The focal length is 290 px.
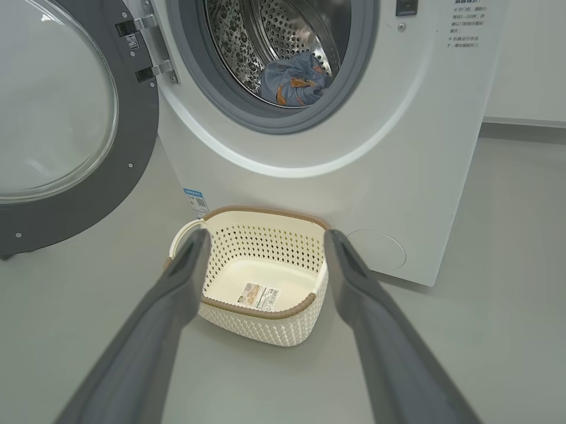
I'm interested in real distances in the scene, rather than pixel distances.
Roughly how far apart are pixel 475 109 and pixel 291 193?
1.005 feet

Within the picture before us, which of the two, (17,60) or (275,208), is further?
(275,208)

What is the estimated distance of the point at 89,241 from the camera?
84.4 centimetres

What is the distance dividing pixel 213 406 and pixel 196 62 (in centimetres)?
60.0

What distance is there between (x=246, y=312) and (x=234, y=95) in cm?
40.8

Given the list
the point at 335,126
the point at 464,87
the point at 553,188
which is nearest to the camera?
the point at 464,87

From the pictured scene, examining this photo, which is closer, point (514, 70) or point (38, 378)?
point (38, 378)

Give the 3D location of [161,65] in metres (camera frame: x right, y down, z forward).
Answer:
(-0.222, -0.269, 0.518)

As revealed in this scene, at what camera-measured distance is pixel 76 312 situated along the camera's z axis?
63.0 cm

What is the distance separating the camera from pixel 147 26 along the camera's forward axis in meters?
0.483

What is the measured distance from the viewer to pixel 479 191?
2.683 feet

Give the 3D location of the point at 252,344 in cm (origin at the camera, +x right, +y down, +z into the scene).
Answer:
(-6.1, 25.7, 53.7)

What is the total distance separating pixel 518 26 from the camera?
0.791m

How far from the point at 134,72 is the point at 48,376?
0.618m

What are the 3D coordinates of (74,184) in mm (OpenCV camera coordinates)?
(-339, -47, 437)

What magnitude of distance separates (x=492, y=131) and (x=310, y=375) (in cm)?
104.5

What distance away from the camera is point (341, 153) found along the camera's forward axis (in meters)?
0.488

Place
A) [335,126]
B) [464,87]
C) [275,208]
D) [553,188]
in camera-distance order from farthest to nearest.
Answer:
[553,188]
[275,208]
[335,126]
[464,87]

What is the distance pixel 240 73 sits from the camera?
1.957ft

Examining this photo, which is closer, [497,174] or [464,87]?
[464,87]

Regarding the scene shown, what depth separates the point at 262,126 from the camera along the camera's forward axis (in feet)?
1.730

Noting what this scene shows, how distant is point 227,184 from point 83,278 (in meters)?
0.495

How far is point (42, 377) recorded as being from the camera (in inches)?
19.88
